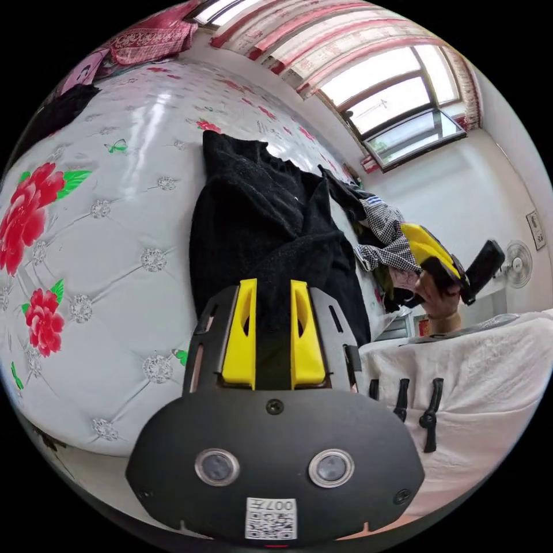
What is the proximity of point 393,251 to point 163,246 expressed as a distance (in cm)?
93.7

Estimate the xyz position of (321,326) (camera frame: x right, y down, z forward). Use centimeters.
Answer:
(2.3, 2.5, 8.4)

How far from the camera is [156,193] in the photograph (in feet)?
0.63

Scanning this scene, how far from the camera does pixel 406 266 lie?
676 millimetres

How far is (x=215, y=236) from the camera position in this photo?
0.23m

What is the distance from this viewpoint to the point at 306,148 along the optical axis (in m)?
0.85

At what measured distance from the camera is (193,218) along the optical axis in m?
0.20

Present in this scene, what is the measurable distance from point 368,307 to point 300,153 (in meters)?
0.85

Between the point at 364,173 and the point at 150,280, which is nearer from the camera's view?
the point at 150,280

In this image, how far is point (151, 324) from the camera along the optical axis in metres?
0.15

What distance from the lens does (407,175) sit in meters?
1.46

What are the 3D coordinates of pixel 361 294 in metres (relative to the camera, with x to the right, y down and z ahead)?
(0.284, 0.049, 0.518)

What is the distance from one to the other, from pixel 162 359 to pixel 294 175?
614 mm

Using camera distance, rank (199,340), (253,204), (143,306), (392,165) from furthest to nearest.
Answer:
(392,165), (253,204), (143,306), (199,340)

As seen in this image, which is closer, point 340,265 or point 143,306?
point 143,306

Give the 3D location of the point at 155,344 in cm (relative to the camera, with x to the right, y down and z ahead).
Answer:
(-14.5, 7.5, 14.7)

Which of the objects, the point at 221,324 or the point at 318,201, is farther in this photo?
the point at 318,201

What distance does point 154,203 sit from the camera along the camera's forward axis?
0.19 meters

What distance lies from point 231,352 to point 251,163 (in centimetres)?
38.8

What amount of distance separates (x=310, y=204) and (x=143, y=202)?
434mm

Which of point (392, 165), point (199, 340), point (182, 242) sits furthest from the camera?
point (392, 165)

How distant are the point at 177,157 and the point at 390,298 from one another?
3.519 feet

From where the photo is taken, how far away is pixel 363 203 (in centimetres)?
75.4
